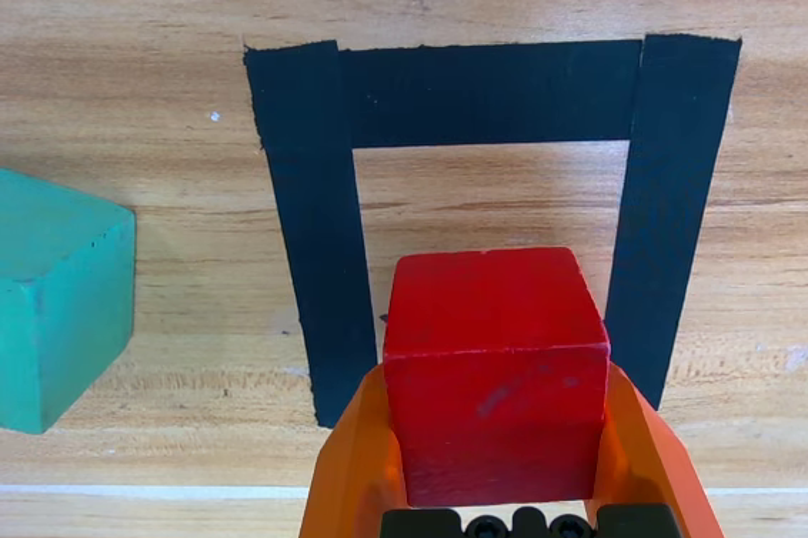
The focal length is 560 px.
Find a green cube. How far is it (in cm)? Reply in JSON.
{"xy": [57, 317], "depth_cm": 11.4}
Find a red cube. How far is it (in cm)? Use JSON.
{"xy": [493, 371], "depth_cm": 9.9}
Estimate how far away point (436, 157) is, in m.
0.127
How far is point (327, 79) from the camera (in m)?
0.119
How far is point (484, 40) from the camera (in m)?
0.114
